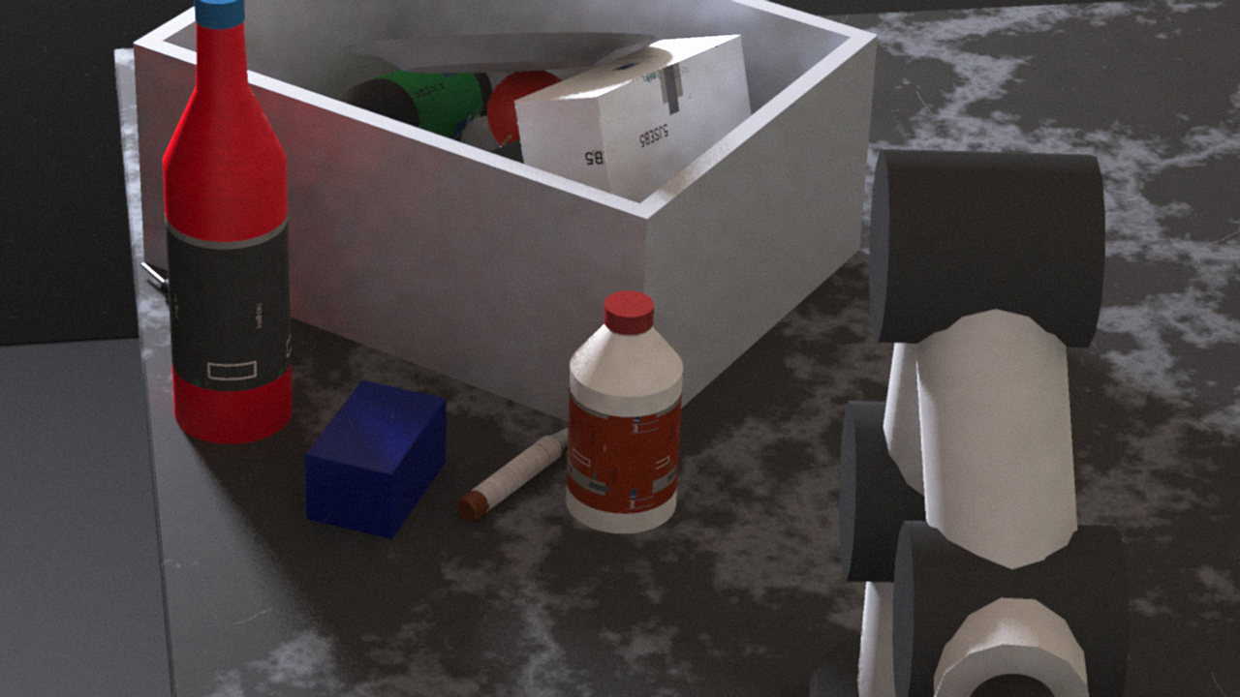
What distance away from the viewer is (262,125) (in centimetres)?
204.2

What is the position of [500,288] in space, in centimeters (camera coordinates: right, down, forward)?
(-7.7, -3.8, 214.5)

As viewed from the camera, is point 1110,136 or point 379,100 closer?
point 379,100

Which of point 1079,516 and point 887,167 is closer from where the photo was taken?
point 887,167

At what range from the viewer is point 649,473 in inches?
80.50

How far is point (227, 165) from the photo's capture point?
202.9cm

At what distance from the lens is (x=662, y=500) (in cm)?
206.4

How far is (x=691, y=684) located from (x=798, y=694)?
6.2 cm

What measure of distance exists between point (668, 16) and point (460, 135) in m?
0.20

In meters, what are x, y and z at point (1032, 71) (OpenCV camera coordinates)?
(0.320, -0.215, 2.597)

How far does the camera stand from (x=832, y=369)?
2229 millimetres

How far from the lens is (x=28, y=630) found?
332.6 centimetres

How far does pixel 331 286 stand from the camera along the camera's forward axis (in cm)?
222.6

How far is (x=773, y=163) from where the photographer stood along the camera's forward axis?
218.8 centimetres

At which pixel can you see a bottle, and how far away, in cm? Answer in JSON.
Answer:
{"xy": [227, 247], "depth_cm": 205.3}

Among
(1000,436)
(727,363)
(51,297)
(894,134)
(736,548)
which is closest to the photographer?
(1000,436)

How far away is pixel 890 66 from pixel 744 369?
456 mm

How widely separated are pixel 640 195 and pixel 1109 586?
60.7cm
